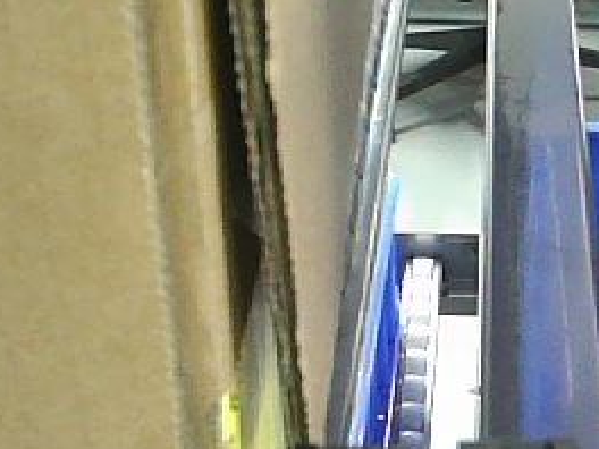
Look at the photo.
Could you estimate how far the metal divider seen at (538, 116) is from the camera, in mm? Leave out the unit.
403
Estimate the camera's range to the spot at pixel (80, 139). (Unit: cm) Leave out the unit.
17.6
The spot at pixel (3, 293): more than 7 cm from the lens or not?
yes
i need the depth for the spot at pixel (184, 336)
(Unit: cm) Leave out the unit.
19.5
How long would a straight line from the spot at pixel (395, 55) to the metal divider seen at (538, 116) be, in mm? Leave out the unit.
166
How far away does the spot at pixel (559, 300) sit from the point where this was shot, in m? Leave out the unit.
0.322
